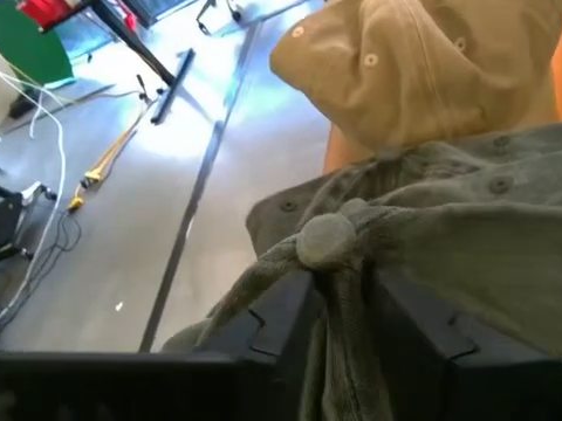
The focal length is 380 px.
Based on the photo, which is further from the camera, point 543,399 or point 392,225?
point 392,225

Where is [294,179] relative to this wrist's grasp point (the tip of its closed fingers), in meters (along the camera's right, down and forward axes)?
(0.045, -0.158, 1.591)

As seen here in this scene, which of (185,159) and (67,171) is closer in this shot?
(185,159)

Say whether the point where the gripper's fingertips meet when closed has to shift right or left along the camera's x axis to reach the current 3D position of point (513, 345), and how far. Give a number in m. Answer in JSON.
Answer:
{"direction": "right", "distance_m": 0.019}

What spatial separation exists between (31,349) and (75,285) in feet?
1.224

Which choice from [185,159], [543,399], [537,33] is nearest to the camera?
[543,399]

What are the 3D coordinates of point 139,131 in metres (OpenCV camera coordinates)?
(-0.994, -0.560, 2.763)

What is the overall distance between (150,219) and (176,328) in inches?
29.15

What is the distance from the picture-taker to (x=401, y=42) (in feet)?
0.739

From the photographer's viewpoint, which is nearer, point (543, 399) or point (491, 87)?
point (543, 399)

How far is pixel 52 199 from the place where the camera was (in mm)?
2895

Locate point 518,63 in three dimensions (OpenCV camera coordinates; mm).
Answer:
(137, -85, 209)

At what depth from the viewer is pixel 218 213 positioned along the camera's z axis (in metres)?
1.857

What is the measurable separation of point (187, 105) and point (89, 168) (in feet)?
2.909

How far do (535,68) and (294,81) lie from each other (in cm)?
14.8

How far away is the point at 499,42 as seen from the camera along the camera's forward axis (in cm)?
21.0

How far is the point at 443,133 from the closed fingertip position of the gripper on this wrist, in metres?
0.162

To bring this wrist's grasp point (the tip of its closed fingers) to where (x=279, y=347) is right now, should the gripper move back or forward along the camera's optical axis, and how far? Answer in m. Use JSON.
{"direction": "back", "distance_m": 0.048}

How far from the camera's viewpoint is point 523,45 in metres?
0.207

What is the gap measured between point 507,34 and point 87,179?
2.914 metres

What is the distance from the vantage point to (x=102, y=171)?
2715 mm

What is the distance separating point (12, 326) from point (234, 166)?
5.274 feet

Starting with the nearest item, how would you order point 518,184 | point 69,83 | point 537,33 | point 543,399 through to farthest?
point 543,399, point 518,184, point 537,33, point 69,83

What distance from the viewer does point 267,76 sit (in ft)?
7.544

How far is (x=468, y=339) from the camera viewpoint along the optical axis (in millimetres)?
59

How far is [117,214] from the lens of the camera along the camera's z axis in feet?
7.649

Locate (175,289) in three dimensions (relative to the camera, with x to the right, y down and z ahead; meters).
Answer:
(-0.470, 0.354, 1.729)
